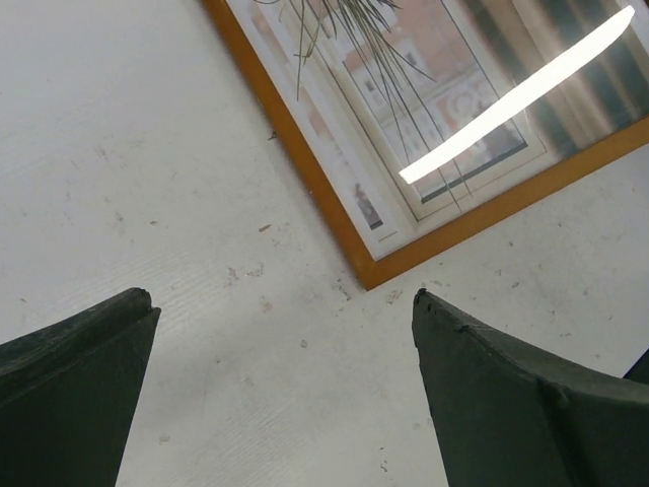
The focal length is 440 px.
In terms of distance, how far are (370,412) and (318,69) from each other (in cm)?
34.0

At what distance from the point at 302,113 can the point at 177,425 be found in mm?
307

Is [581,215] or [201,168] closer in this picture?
[201,168]

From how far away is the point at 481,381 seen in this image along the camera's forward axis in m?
0.094

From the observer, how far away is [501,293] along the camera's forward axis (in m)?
0.474

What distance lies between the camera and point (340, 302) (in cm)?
41.0

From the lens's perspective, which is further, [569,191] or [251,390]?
[569,191]

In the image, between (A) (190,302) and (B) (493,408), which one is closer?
(B) (493,408)

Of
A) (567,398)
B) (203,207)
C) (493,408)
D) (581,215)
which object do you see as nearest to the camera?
(567,398)

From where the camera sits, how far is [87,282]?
0.341 meters

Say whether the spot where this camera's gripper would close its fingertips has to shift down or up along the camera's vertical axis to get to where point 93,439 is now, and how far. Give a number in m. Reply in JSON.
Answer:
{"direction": "down", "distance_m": 0.029}

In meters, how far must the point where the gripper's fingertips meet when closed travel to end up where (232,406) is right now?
0.248

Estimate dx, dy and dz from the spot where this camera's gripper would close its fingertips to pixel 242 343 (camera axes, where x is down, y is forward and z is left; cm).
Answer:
(6.7, 22.4, 5.5)

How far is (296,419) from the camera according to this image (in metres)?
0.374

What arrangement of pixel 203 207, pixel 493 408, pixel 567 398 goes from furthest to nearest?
pixel 203 207, pixel 493 408, pixel 567 398

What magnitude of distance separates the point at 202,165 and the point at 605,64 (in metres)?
0.369

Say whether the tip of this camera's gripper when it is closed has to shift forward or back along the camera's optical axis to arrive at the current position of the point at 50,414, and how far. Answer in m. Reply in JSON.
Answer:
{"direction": "back", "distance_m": 0.065}

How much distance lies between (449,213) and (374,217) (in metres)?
0.083

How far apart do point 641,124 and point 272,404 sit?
0.397 meters

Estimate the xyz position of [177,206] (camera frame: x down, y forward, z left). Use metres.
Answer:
(-0.032, 0.378, 0.129)

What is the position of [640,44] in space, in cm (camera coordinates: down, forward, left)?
(-17.0, 39.1, -26.9)

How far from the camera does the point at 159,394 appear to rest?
0.341m

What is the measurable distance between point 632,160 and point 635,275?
153mm

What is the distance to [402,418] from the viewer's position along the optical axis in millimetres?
407

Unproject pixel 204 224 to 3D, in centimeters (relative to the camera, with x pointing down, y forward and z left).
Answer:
(-1.6, 38.3, 10.7)

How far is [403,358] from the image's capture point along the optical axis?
419 millimetres

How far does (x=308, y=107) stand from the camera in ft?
1.447
